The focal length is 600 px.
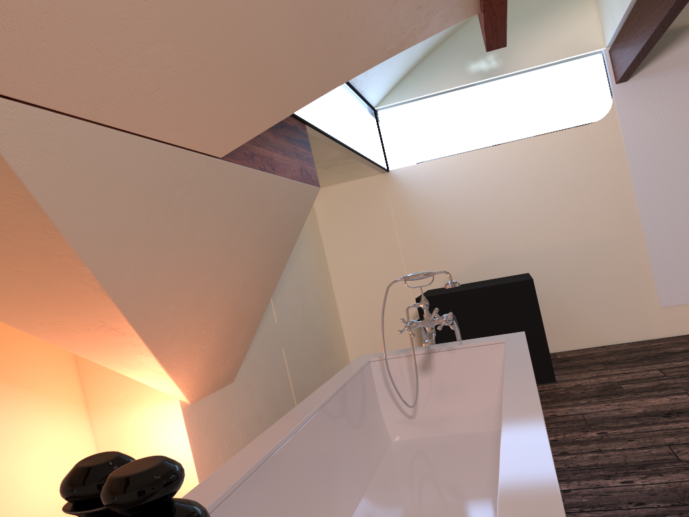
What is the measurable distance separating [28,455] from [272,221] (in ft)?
5.06

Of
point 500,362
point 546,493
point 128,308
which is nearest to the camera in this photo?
point 546,493

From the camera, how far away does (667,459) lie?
264 cm

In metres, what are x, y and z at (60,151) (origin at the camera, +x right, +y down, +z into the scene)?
(-0.67, -0.31, 1.42)

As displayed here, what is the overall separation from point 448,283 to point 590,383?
2.16m

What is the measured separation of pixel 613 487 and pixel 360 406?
3.63 ft

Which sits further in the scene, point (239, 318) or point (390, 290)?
point (390, 290)

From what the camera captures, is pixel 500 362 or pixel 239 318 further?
pixel 239 318

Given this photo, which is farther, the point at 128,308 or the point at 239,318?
the point at 239,318

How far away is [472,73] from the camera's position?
5.41 meters

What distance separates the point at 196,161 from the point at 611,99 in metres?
4.38

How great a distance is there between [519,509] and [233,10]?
1312 millimetres

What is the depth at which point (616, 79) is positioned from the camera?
5.03 m

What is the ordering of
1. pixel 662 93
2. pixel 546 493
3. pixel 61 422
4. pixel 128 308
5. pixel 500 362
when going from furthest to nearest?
pixel 662 93 → pixel 61 422 → pixel 500 362 → pixel 128 308 → pixel 546 493

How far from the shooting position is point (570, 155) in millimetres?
5213

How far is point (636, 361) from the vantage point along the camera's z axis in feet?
14.7

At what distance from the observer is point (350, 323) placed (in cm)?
584

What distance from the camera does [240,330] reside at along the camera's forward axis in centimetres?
320

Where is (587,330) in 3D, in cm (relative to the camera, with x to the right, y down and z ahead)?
(215, 42, 528)

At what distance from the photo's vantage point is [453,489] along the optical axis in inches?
80.0

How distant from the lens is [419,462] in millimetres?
2353

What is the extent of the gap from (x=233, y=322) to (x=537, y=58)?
12.6 feet

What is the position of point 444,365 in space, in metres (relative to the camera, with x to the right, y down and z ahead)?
(0.45, 0.37, 2.69)
